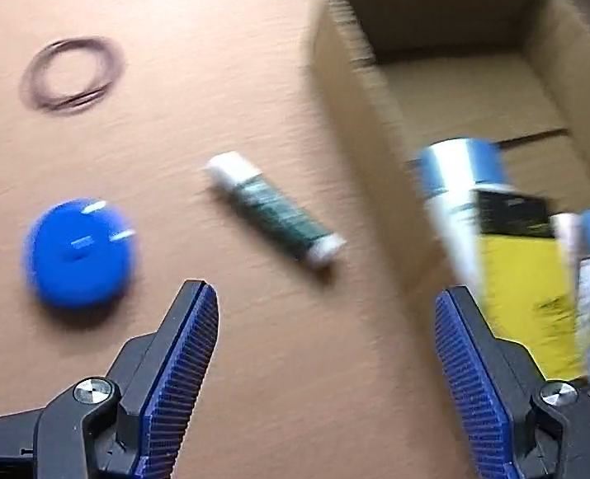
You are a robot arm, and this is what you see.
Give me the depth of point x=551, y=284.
214 mm
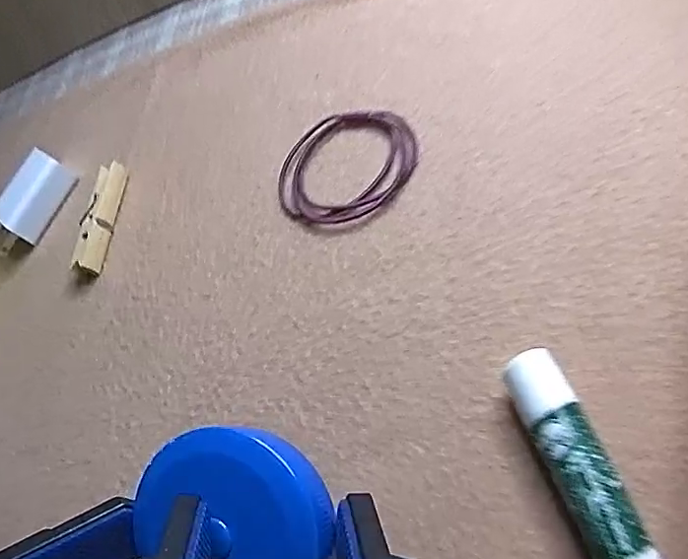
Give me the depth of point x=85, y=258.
269 mm
